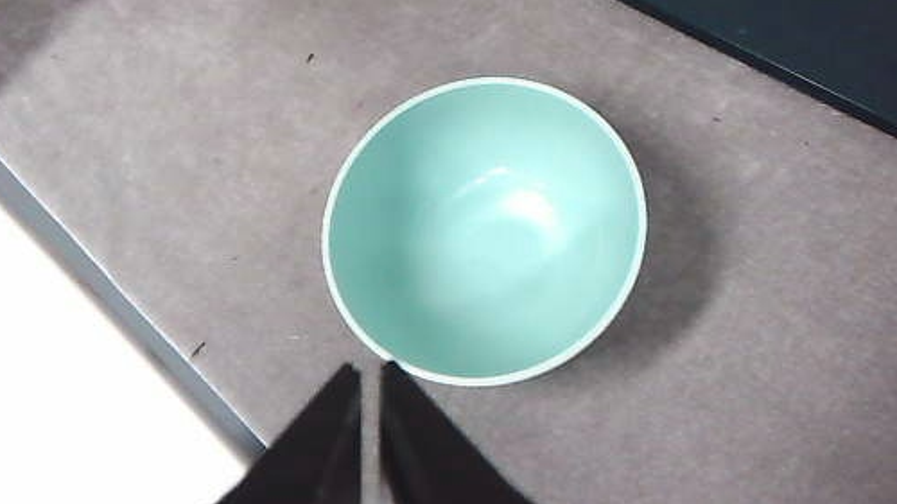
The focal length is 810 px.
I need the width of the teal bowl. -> 12.5 centimetres
